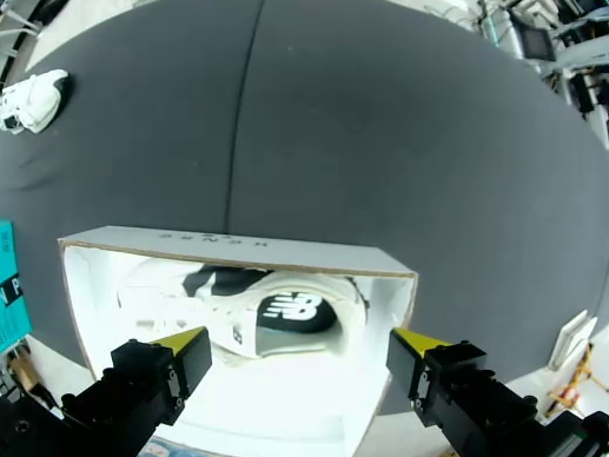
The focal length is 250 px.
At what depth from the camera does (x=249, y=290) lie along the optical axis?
200 mm

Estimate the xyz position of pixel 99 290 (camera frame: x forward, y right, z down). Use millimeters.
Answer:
(252, -286, 82)

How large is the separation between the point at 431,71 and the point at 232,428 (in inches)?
23.81

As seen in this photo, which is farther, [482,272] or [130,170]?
[482,272]

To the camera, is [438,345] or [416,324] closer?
[438,345]

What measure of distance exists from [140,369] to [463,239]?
1.202ft

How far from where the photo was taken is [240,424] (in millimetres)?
292

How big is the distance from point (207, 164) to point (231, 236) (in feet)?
0.297

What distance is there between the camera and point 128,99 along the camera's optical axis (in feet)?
0.829

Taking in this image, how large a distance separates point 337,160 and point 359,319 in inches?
6.88

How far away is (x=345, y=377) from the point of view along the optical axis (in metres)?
0.312

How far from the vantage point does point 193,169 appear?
0.272 meters

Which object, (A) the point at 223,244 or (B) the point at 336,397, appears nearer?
(A) the point at 223,244

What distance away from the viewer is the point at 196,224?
28.1cm

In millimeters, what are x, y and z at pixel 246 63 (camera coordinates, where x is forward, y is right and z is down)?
(257, -71, -209)

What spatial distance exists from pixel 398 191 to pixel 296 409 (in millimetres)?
351

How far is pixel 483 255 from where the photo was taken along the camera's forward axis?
11.92 inches

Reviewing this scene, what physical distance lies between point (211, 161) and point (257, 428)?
1.281 feet

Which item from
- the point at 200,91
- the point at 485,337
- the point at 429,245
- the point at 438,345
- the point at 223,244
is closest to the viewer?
the point at 438,345

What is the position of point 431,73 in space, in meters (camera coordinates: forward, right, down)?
(0.266, 0.178, -0.219)

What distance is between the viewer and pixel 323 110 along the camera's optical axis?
270 mm

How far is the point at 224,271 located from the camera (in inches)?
8.99

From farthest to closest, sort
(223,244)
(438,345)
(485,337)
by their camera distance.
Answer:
(485,337) > (223,244) > (438,345)
